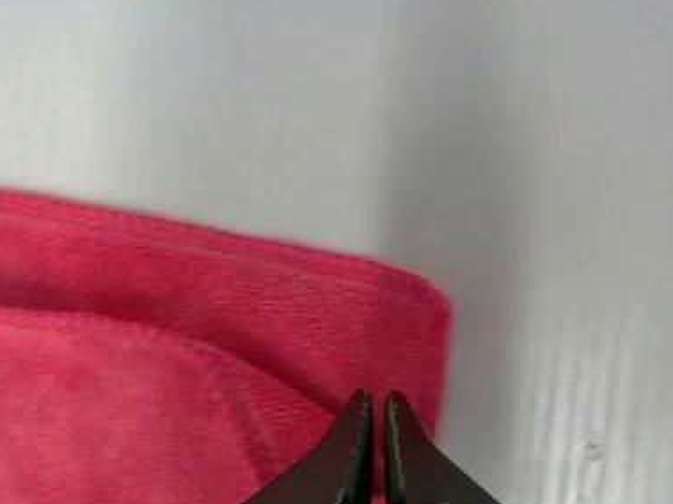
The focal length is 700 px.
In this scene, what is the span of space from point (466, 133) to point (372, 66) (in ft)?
0.088

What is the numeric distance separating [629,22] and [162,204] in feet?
0.385

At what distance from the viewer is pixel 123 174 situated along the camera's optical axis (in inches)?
6.99

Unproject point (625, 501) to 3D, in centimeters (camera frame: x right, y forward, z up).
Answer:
(7.0, 15.8, -6.0)

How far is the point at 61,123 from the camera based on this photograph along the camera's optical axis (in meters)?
0.180

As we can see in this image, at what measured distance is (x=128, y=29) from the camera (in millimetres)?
176

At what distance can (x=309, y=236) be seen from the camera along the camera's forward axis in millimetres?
169

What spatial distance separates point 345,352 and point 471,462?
0.041m

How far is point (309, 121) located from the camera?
16.8 cm

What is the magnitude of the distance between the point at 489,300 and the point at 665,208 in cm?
4.5

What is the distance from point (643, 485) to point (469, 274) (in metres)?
0.066

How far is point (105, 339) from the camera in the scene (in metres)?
0.176

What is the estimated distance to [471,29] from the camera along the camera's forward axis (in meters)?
0.161

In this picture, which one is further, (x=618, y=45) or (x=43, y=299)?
(x=43, y=299)

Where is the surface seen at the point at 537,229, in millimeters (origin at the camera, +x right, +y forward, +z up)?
(47, 160, 5)

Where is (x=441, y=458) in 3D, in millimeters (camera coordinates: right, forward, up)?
(16, 101, -31)

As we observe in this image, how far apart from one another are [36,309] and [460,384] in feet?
0.359

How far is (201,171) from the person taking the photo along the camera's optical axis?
174 mm

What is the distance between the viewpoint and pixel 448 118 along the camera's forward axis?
6.39 inches
